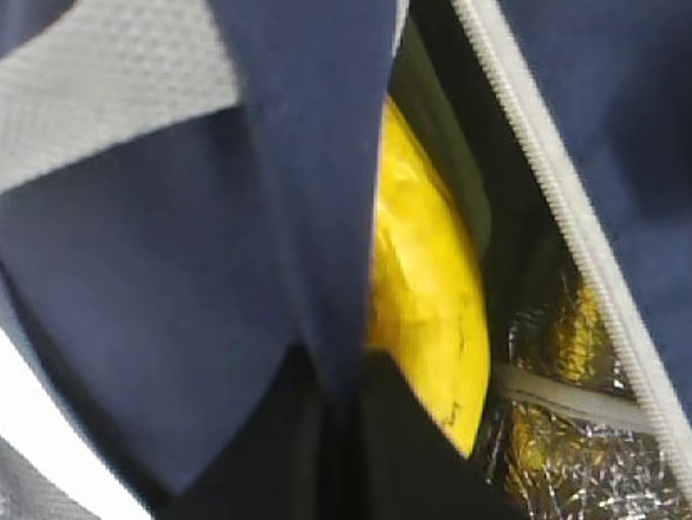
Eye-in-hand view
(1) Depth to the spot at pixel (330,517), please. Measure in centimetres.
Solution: 11.2 cm.
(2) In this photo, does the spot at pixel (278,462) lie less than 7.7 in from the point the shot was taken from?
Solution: Yes.
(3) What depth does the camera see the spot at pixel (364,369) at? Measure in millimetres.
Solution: 109 mm.
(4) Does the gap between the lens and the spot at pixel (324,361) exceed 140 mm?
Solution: No.
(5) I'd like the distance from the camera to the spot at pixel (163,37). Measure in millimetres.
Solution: 98 mm.
